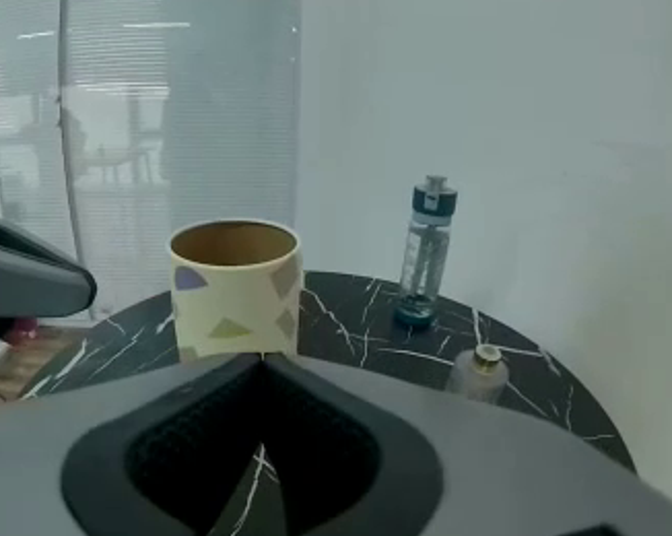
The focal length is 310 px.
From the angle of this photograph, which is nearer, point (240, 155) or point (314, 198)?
point (240, 155)

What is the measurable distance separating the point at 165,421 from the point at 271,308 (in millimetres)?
299

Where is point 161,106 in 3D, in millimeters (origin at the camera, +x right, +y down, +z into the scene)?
(-746, -691, 1085)

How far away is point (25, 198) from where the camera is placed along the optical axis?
101.9 cm

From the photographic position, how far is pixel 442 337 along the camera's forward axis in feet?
1.830

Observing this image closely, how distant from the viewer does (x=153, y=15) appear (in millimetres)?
892

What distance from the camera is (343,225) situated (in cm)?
151.0

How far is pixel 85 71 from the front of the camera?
89.0 cm

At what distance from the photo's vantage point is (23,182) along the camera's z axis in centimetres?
98.2

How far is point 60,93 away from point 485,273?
1.737 m

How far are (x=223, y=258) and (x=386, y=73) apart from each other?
0.943 meters

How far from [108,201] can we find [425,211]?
55.18 inches

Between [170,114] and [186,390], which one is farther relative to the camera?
[170,114]

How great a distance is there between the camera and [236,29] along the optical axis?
41.07 inches

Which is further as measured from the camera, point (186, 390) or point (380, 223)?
point (380, 223)

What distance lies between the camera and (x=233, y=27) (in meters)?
1.036

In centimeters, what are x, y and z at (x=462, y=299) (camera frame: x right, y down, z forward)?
(33.2, 8.9, 83.1)

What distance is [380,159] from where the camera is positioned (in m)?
1.141

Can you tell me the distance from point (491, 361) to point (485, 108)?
0.586 meters

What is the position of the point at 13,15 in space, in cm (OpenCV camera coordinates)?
(-141.5, -107.8, 61.6)

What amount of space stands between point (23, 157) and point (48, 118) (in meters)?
0.241
